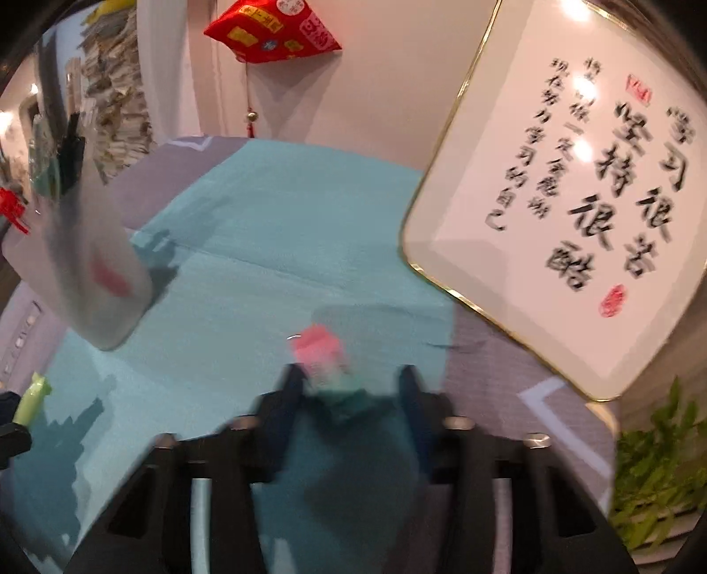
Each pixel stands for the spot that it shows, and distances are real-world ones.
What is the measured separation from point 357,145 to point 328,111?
87 millimetres

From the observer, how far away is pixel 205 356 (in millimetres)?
126

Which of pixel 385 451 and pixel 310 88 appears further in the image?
pixel 310 88

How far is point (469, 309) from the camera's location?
0.154 m

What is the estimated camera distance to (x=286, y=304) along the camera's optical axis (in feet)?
0.485

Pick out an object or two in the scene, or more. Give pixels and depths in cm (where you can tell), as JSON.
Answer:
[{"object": "leafy plant", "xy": [657, 459]}, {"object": "pink eraser", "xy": [325, 357], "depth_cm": 12.2}]

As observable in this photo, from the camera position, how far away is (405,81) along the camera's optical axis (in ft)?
1.048

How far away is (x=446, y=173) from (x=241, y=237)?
139mm

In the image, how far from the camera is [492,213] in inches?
5.04

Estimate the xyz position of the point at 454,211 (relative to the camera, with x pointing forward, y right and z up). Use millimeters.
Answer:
(140, 58, 51)

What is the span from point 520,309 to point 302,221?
0.156 metres

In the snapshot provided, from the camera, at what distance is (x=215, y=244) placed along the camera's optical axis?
171mm

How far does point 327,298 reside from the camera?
15.2 centimetres

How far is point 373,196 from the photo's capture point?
0.701 feet

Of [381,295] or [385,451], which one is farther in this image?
[381,295]

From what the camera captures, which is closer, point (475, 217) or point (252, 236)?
point (475, 217)

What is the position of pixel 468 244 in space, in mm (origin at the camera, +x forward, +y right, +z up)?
(141, 66, 32)

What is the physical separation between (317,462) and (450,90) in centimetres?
47.3
